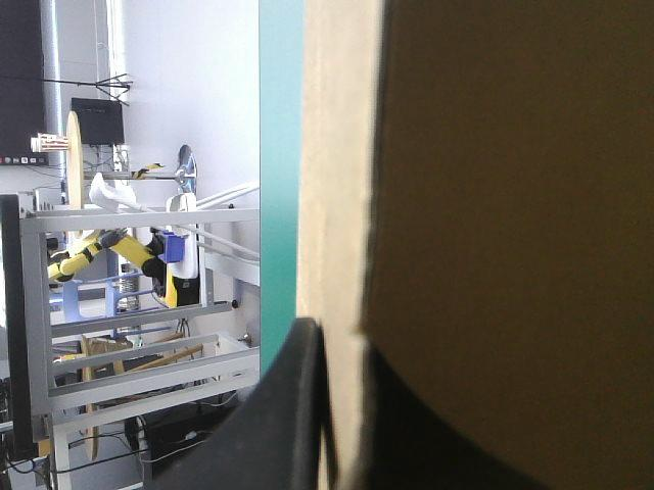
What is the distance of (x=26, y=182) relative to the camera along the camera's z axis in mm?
4431

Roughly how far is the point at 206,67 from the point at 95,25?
2280 mm

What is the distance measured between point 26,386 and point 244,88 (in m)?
1.830

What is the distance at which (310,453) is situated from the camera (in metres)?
0.067

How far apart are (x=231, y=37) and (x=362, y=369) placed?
301.4cm

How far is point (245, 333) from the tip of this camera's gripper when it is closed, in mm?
2725

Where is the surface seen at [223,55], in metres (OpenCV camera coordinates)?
(-0.583, -0.962, 2.964)

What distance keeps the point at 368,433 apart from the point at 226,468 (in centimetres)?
2.0

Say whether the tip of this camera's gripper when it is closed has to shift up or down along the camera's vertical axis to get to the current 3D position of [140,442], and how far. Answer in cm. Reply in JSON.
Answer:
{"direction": "down", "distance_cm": 120.3}

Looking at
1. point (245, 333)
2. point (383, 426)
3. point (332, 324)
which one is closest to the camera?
point (383, 426)

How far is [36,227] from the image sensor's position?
1438 mm

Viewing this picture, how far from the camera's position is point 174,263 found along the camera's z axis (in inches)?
117.43

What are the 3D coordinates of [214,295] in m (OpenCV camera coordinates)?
(-0.664, 0.462, 3.083)

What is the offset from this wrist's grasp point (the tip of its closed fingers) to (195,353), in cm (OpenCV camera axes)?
(-74.1, 74.8, 282.6)

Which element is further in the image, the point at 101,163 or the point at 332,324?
the point at 101,163

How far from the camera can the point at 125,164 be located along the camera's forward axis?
15.973 feet

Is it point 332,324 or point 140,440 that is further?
point 140,440

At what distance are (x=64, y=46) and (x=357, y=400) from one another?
533.0 cm

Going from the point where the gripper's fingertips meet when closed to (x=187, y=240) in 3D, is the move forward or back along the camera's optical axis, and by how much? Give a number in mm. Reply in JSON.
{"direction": "forward", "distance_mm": 2818}

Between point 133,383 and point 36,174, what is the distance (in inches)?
138.78

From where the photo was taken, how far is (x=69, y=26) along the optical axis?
461.7 cm

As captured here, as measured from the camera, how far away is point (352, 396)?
82 millimetres

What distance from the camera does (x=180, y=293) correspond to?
3.123m

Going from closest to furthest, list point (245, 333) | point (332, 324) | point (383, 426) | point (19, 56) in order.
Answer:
point (383, 426)
point (332, 324)
point (245, 333)
point (19, 56)

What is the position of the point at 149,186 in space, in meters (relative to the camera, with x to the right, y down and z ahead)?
(-1.327, -0.258, 3.881)

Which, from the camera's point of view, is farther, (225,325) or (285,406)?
(225,325)

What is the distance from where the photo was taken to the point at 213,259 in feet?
9.676
